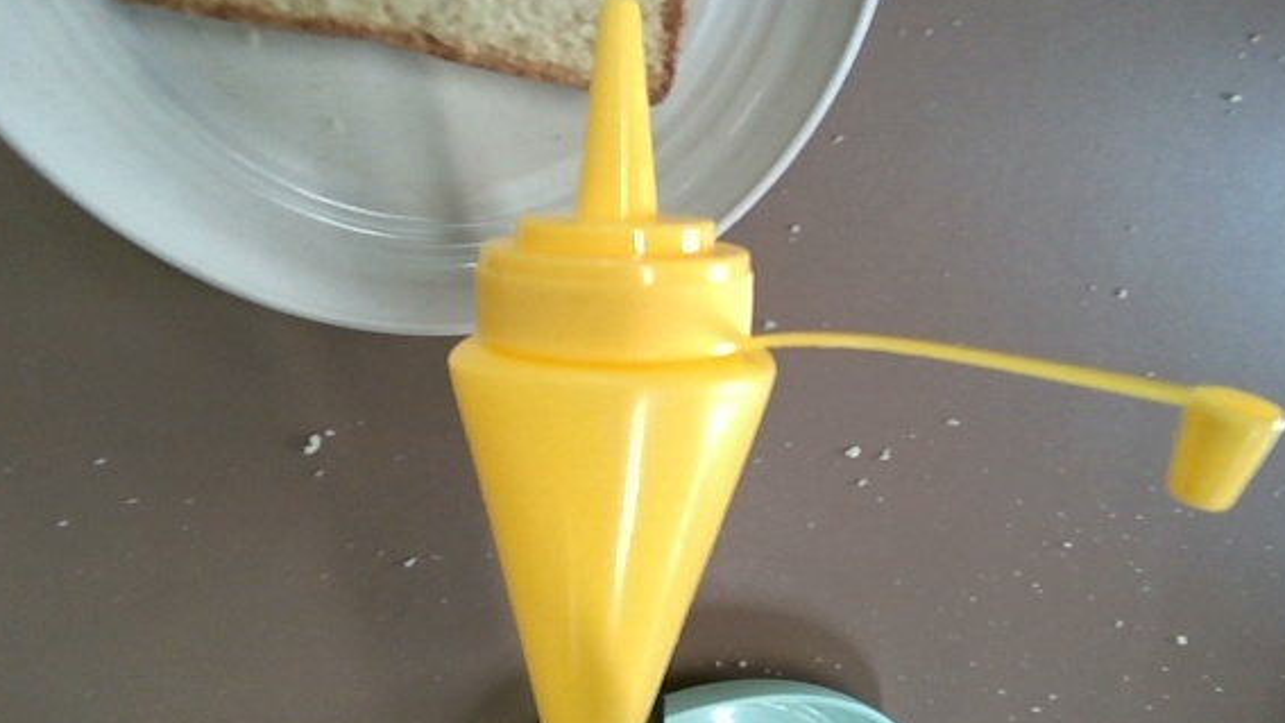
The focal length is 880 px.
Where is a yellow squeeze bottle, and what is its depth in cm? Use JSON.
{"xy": [608, 377], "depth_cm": 10.8}
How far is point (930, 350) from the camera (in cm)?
28.7
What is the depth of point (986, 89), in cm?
25.2
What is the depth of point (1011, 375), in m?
0.31
